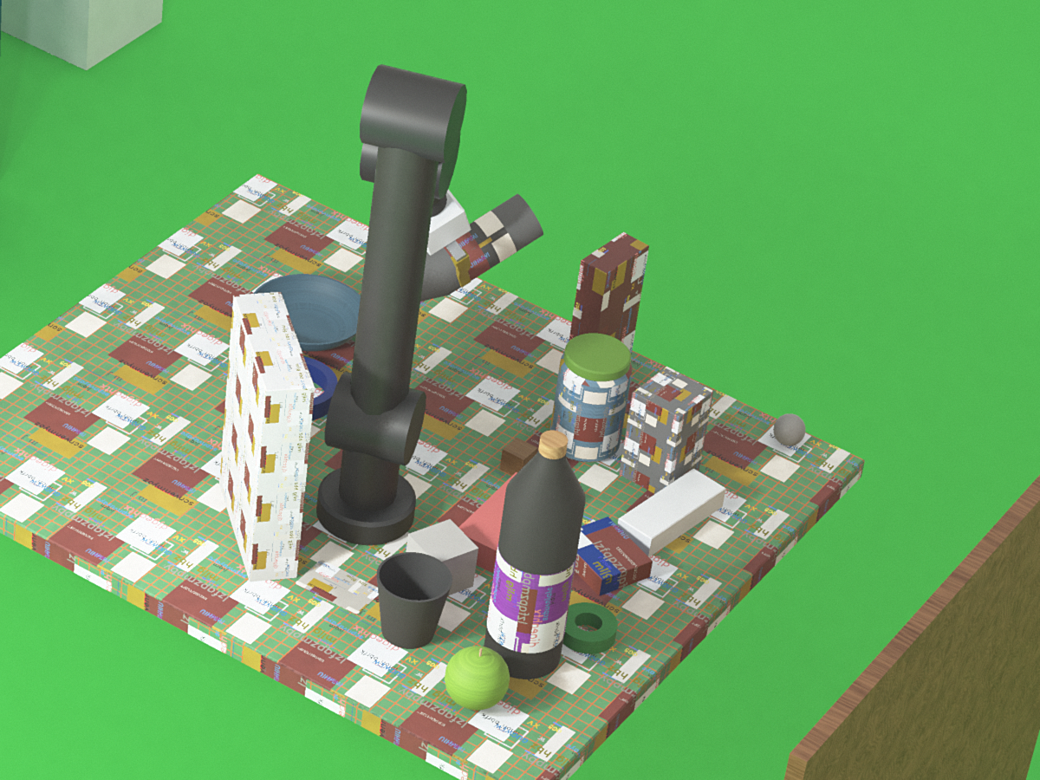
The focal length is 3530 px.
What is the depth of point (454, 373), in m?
4.389
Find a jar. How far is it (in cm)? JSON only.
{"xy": [592, 396], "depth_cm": 420.8}
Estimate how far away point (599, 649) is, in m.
4.001
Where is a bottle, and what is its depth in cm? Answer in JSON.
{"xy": [483, 246], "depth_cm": 427.9}
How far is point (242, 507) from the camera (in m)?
4.043
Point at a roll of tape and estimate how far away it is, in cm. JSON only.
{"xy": [589, 638], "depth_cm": 399.4}
